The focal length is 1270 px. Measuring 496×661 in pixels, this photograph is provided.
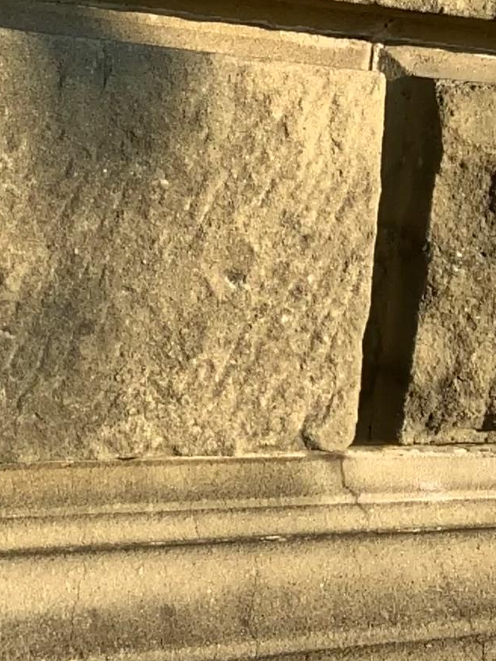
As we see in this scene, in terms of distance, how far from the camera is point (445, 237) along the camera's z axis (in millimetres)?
1509

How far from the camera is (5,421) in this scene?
1301 mm

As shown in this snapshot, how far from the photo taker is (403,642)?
1513 mm

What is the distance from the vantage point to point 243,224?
4.56 feet

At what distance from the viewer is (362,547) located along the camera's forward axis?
1574 millimetres

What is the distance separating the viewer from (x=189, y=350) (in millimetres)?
1386

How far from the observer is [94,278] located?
1.32 meters

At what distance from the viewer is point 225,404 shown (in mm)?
1413

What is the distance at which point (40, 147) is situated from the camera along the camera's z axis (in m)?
1.27
